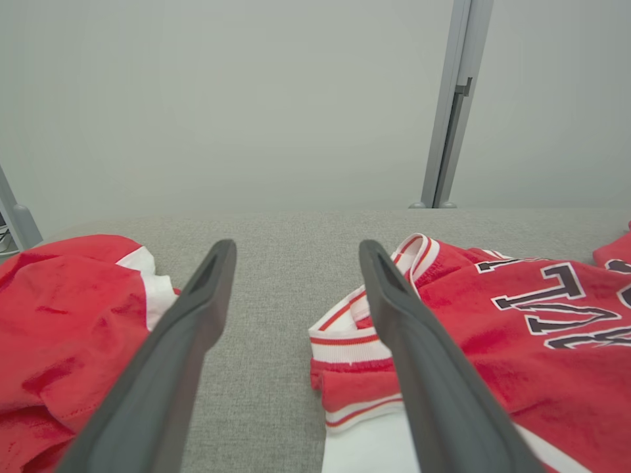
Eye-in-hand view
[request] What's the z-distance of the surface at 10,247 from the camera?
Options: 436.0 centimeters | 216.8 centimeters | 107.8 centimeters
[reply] 107.8 centimeters
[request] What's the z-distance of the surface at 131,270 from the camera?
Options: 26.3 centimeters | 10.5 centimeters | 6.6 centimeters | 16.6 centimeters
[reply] 26.3 centimeters
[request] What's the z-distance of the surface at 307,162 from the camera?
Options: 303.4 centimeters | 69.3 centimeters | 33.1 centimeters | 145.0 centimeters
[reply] 69.3 centimeters
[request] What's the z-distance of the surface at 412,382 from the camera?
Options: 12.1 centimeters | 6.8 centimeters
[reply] 6.8 centimeters
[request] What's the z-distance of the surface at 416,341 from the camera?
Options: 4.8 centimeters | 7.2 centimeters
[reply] 7.2 centimeters
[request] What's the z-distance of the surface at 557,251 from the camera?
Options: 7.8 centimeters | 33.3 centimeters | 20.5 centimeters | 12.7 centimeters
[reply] 33.3 centimeters
